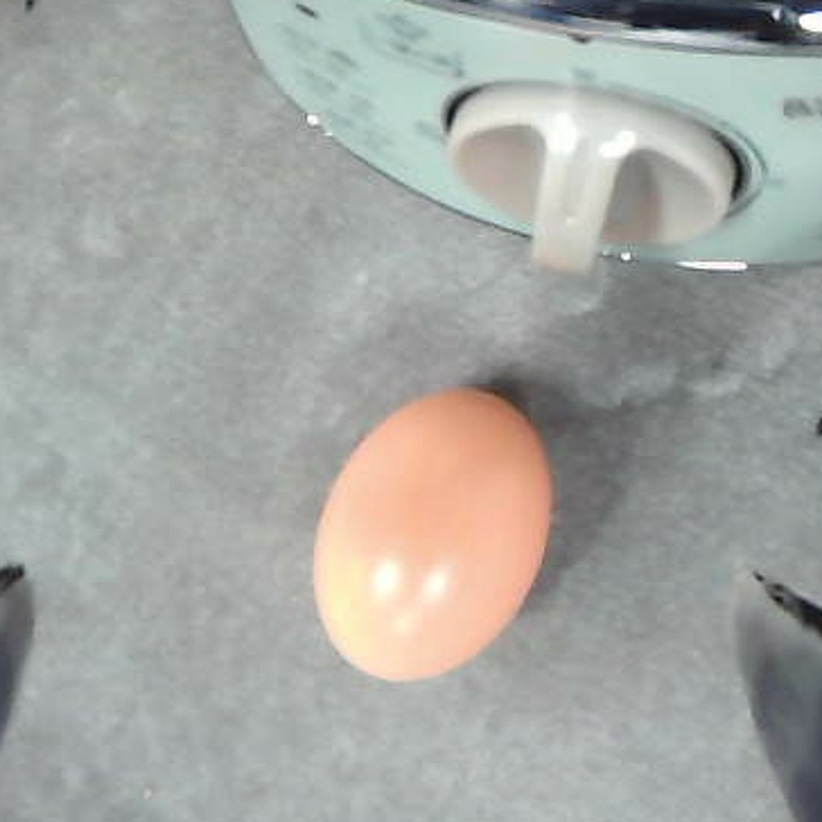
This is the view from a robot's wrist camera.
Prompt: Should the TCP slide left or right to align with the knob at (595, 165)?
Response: Right

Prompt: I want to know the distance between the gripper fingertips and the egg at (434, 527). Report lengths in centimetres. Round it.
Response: Approximately 5 centimetres

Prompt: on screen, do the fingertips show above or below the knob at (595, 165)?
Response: Below

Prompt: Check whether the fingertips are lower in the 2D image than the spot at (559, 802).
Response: No

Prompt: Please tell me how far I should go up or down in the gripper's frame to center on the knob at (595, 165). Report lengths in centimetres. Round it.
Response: 5 centimetres up

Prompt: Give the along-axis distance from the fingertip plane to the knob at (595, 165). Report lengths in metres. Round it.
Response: Approximately 0.01 metres

